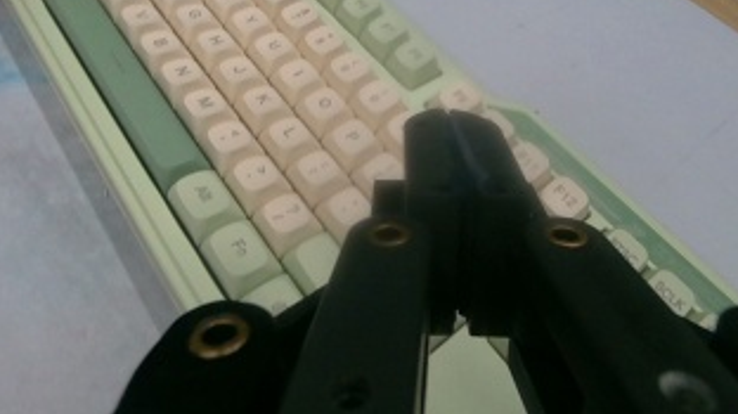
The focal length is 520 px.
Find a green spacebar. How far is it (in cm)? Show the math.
Pixel: (162, 140)
Edges: (102, 91), (140, 67)
Size in the image = √((140 − 102)² + (91 − 67)²) = 45 px
True size ≈ 1.6 cm
Depth = focal length × true size ÷ size in the image = 520 × 1.6 ÷ 45 = 18.5 cm
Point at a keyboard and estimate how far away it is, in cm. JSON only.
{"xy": [242, 67], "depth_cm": 20.6}
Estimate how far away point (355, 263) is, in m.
0.07
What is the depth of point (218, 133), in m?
0.18
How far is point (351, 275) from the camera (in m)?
0.06
